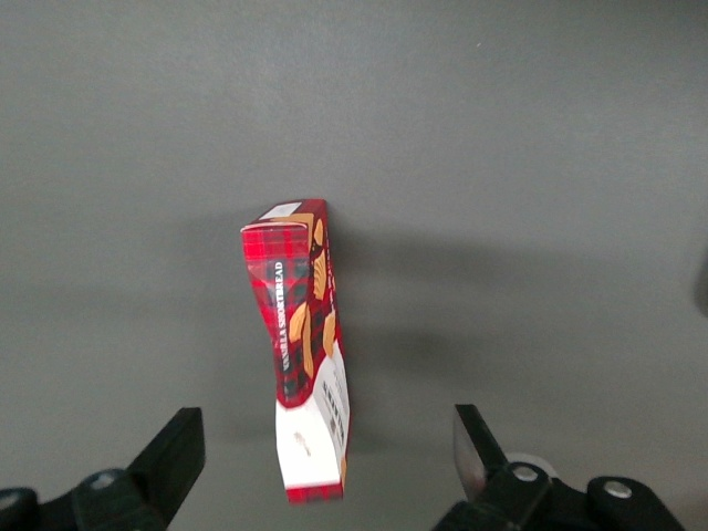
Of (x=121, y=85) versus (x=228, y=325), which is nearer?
(x=121, y=85)

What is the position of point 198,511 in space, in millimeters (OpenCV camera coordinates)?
(-162, 246, 437)

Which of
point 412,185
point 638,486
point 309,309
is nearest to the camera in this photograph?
point 638,486

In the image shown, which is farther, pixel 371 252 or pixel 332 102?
pixel 371 252

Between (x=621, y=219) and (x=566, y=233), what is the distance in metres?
0.05

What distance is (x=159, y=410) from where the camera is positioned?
0.41 m

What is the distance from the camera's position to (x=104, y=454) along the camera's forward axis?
1.367ft

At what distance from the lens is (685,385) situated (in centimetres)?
40.2

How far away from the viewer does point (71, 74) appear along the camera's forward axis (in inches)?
12.81

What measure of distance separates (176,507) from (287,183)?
26.5 cm

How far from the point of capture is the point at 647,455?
42.2cm

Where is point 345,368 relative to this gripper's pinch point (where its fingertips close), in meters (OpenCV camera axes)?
(0.002, 0.037, 0.231)

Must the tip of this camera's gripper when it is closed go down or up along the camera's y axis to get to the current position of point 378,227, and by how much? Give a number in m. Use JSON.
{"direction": "up", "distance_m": 0.089}

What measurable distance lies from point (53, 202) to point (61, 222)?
0.055ft

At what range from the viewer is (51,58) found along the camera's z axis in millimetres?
322

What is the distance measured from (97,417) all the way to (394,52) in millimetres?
419

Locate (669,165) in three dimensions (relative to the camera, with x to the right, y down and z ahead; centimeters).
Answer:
(25.5, -8.6, 34.8)

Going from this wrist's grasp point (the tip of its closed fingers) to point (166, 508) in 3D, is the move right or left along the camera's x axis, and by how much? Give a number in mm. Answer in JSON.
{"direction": "left", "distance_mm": 42}

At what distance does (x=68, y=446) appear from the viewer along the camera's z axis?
1.358ft

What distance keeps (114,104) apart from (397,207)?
0.24 meters

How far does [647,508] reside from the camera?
0.09 meters

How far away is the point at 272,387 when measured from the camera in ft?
1.31

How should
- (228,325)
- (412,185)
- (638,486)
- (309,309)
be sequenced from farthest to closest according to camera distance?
(228,325)
(412,185)
(309,309)
(638,486)

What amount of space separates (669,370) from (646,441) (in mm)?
79

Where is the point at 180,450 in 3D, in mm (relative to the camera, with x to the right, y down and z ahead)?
(-53, 54, 129)

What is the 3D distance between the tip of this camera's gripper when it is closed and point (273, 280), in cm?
11.6

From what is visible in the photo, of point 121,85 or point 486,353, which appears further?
point 486,353
